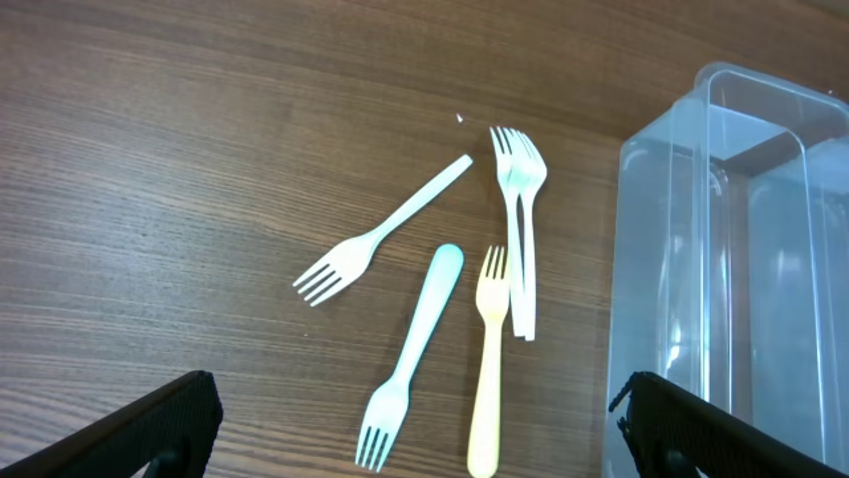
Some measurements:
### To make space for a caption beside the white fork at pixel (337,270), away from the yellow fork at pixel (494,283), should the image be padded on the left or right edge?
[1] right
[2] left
2

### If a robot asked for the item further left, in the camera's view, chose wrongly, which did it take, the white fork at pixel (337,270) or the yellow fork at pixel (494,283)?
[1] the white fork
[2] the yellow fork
2

